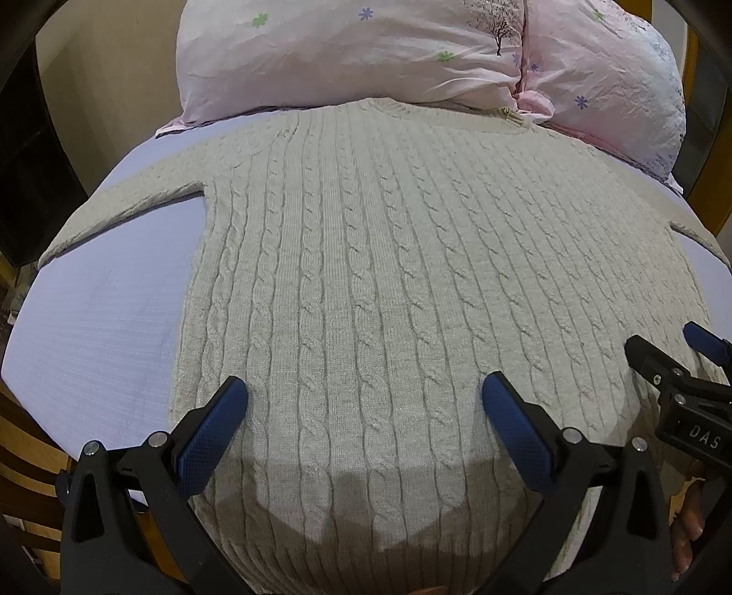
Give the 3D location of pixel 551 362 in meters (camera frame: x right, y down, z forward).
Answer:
(0.091, 0.031, 0.116)

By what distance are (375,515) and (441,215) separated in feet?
0.56

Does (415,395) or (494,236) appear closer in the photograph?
(415,395)

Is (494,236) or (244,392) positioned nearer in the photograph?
(244,392)

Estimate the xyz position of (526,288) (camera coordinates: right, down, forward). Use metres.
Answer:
(0.090, -0.007, 0.141)

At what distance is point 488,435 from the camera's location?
10.1cm

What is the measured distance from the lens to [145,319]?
13.3 centimetres

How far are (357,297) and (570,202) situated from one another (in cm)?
21.1

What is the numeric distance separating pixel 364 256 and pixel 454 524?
13.8 cm

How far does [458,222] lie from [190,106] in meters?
0.45

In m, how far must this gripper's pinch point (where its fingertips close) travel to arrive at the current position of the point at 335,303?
0.04

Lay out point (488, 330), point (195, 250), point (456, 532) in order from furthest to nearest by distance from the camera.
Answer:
point (195, 250) → point (488, 330) → point (456, 532)

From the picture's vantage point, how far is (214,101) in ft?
0.98

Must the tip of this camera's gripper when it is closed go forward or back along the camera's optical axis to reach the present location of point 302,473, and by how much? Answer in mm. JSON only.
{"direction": "back", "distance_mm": 36}

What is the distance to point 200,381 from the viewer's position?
112 mm

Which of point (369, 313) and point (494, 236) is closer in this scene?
point (369, 313)

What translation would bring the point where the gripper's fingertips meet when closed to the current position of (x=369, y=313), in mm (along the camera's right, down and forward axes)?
(2, -28, 3)

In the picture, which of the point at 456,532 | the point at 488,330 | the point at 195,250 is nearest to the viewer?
the point at 456,532

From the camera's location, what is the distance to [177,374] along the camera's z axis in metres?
0.11

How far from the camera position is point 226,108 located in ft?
1.03

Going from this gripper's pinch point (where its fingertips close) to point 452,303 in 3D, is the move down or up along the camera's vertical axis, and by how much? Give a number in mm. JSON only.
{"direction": "up", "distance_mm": 33}

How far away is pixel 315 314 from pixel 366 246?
0.05 metres

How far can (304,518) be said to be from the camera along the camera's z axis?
0.08m

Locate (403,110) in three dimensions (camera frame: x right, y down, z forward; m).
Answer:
(0.046, -0.234, 0.291)

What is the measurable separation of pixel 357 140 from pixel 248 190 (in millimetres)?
116

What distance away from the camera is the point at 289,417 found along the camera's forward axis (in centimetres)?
10.7

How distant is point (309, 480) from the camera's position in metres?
0.09
